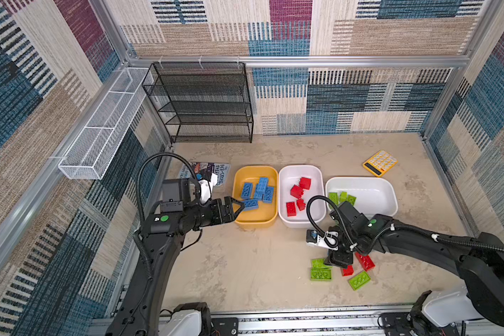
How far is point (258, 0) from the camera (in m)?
0.83
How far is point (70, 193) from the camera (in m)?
0.71
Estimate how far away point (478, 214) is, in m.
0.95
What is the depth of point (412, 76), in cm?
106.6
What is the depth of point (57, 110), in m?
0.67
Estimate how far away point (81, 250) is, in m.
0.74
